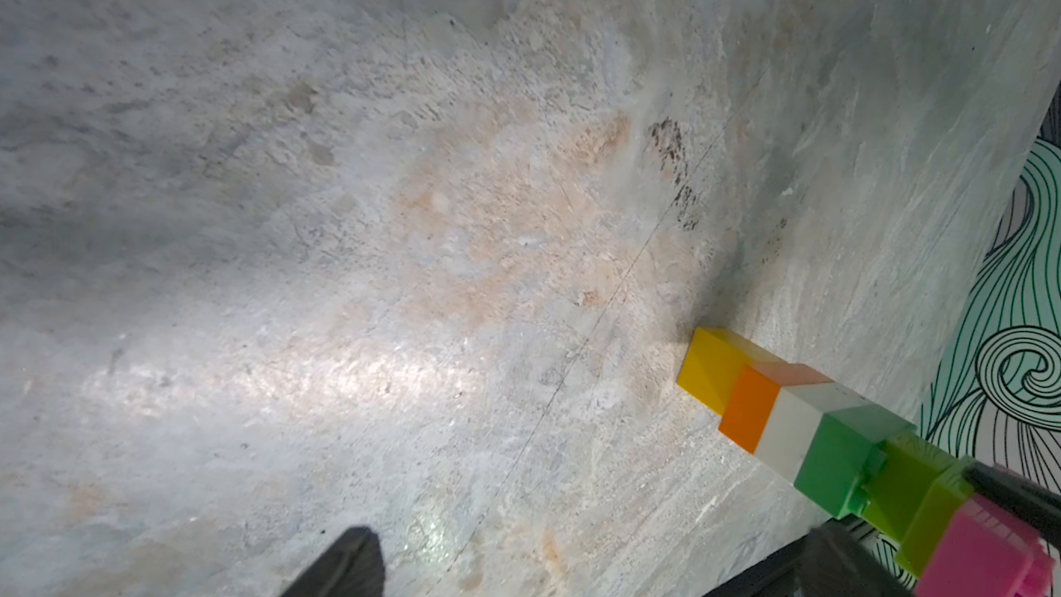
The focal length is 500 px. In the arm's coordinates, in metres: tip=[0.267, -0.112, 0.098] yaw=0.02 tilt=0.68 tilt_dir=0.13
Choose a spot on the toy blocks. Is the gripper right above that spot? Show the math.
Toy blocks: pixel (816, 430)
Where the gripper would land: (411, 335)
Offset right in the image ≈ 0.131 m
Offset up in the image ≈ -0.056 m
Image right, in the arm's axes = (cos(yaw), sin(yaw)) = (cos(0.02), sin(0.02)) = (1.000, 0.020)
Image up, in the arm's axes = (-sin(yaw), cos(yaw)) = (-0.020, 1.000)
Move = offset right · image right + offset up · image up = 0.131 · (1.000, 0.020) + (-0.056) · (-0.020, 1.000) = (0.132, -0.053) m
Goal = tip + move = (0.267, -0.112) + (0.132, -0.053) = (0.399, -0.165) m
Length of the move = √(0.132² + (-0.053)²) = 0.142 m
Lined up (within 0.02 m)? 0.142 ≥ 0.02, so no
